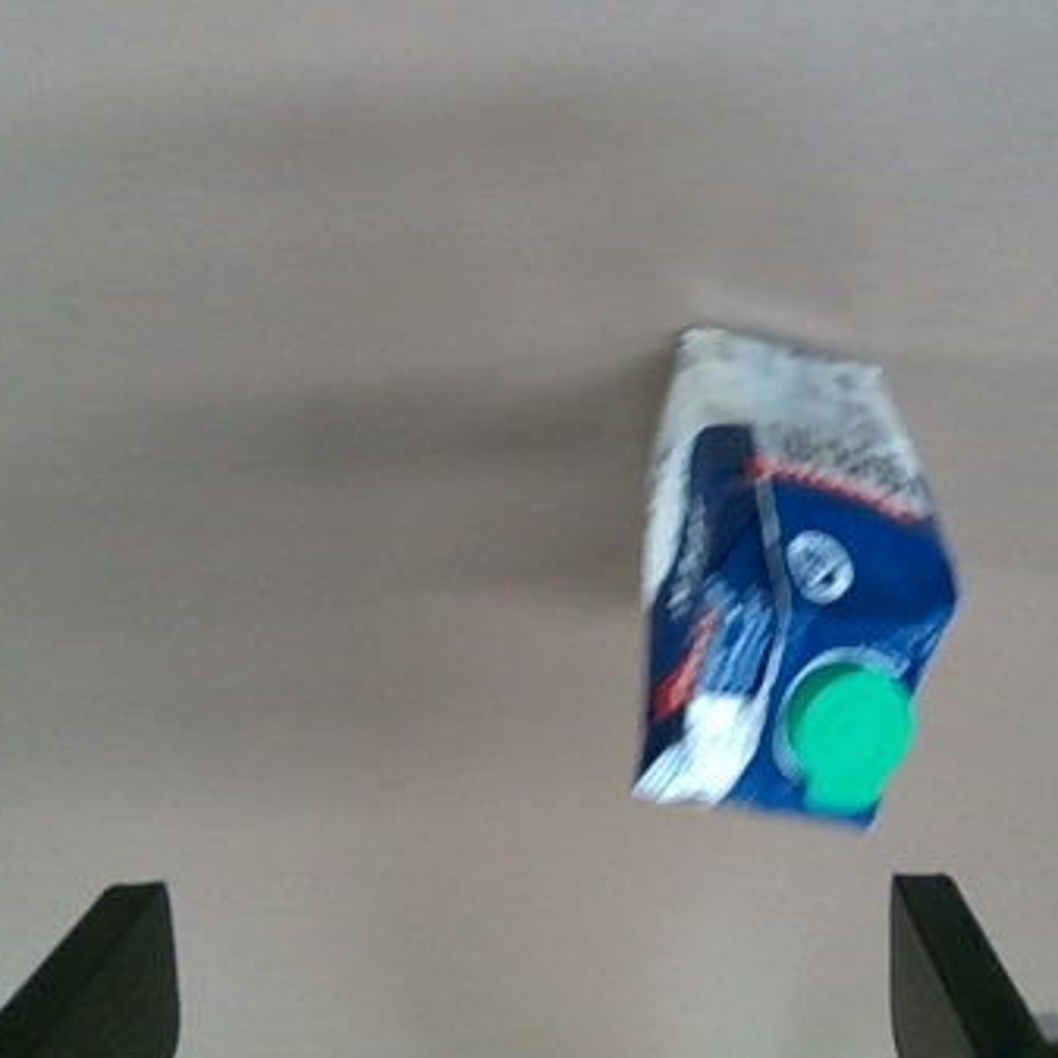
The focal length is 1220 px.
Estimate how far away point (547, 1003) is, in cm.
59.0
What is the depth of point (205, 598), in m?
0.516
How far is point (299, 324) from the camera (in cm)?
47.1
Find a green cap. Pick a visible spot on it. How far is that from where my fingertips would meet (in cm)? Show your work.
Where the fingertips would meet: pixel (533, 896), depth ~ 16.4 cm
Green cap: pixel (846, 723), depth ~ 29.6 cm
Forward = object depth - fingertip depth = 29.6 - 16.4 = 13.2 cm
Right of the fingertips ~ 6.7 cm
Down from the fingertips ~ 0.6 cm
Distance = sqrt(forward**2 + right**2 + down**2) = sqrt(13.2**2 + 6.7**2 + 0.6**2) = 14.8 cm
